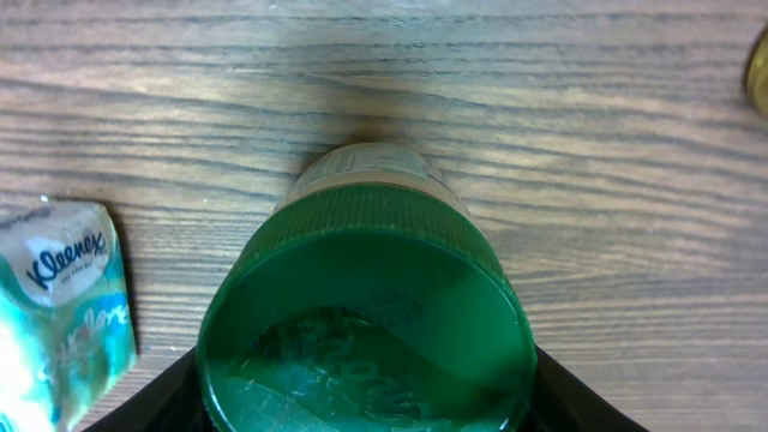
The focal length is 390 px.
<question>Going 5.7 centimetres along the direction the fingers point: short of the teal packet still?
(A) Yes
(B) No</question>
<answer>(B) No</answer>
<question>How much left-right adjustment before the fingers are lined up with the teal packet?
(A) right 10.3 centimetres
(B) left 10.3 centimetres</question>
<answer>(B) left 10.3 centimetres</answer>
